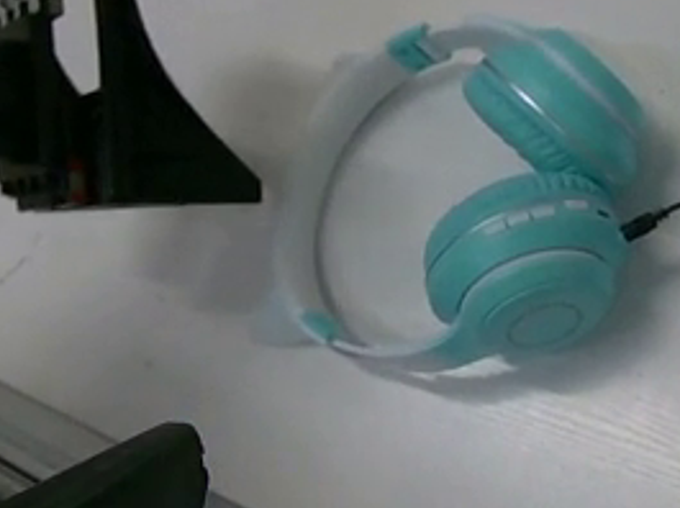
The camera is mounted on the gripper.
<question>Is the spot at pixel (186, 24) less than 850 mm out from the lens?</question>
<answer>Yes</answer>
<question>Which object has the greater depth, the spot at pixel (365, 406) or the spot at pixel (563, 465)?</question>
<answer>spot at pixel (365, 406)</answer>
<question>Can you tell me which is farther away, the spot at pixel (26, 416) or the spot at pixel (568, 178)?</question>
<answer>spot at pixel (26, 416)</answer>
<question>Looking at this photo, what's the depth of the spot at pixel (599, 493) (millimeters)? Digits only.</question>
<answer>423</answer>
